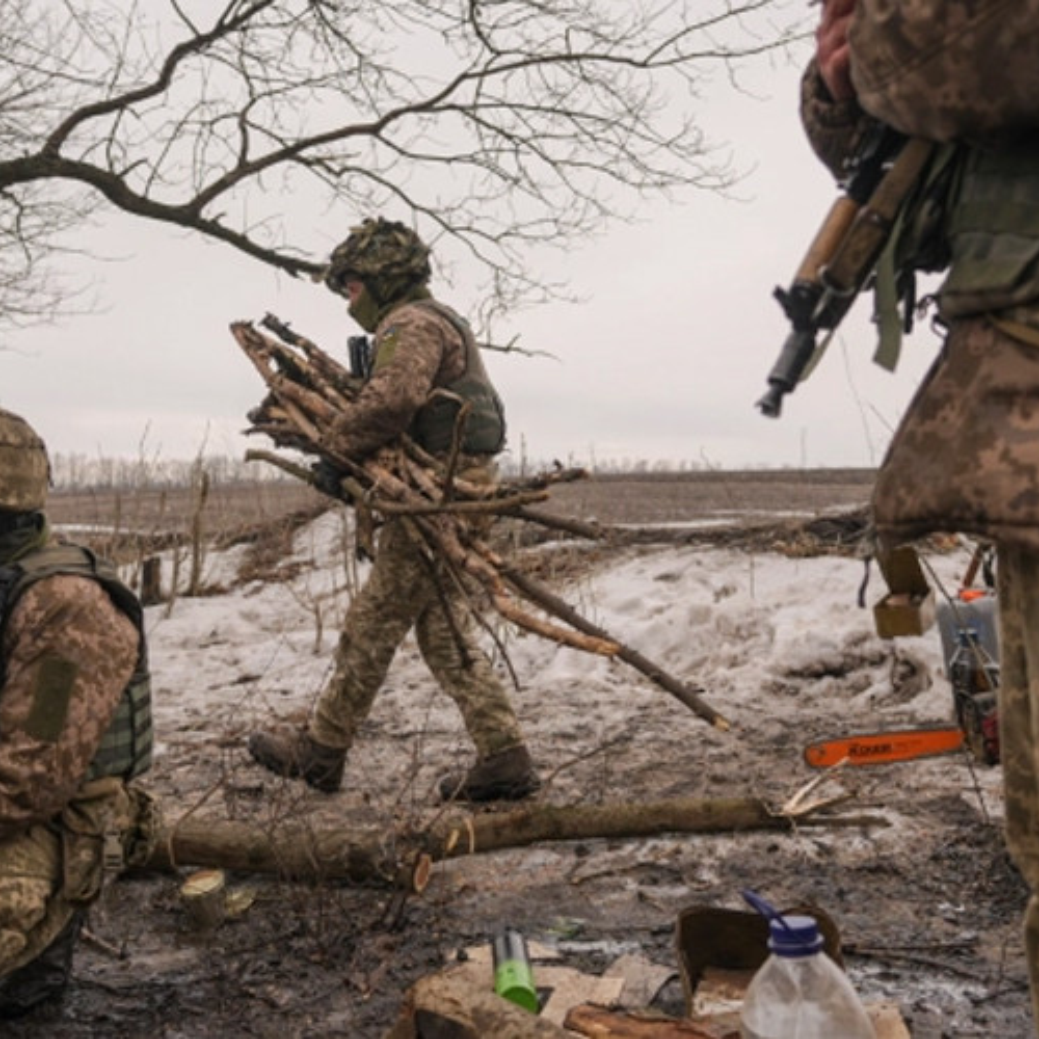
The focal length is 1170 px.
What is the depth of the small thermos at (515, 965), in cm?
264.5
